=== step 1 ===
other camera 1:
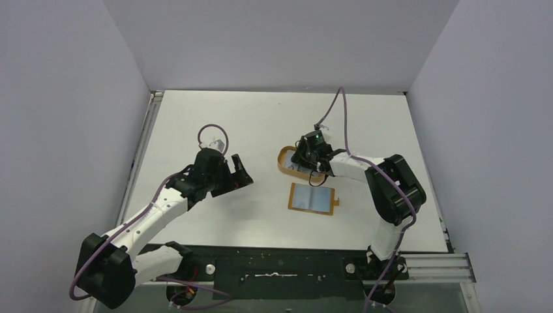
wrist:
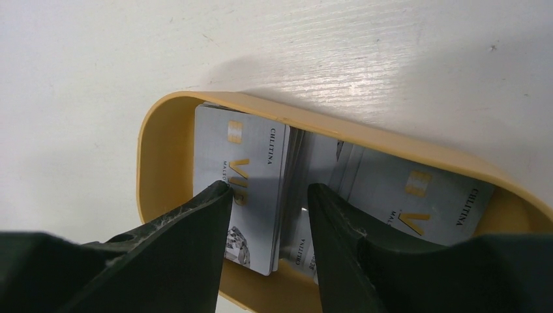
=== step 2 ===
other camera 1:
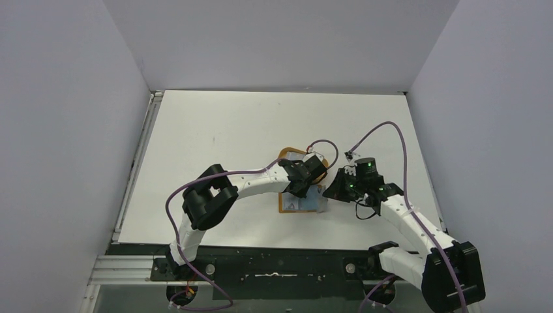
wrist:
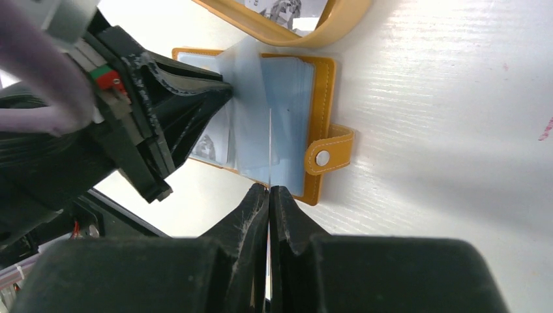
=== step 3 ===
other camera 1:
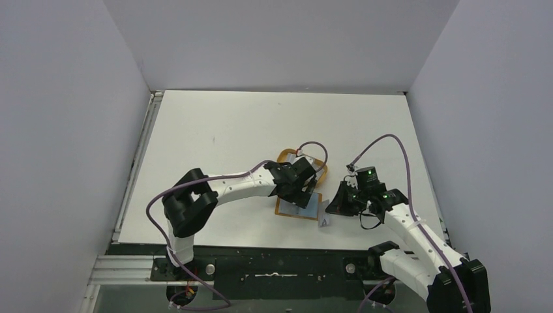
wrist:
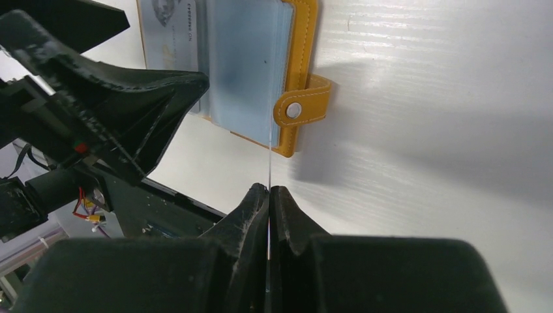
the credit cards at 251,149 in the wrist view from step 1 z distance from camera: 14 centimeters
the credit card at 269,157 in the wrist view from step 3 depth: 22 centimeters
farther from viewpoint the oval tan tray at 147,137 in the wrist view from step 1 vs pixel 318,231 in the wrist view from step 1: The oval tan tray at 147,137 in the wrist view from step 1
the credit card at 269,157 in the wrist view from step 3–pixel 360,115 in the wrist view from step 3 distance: 8 centimeters
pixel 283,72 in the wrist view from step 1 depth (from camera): 15 centimeters
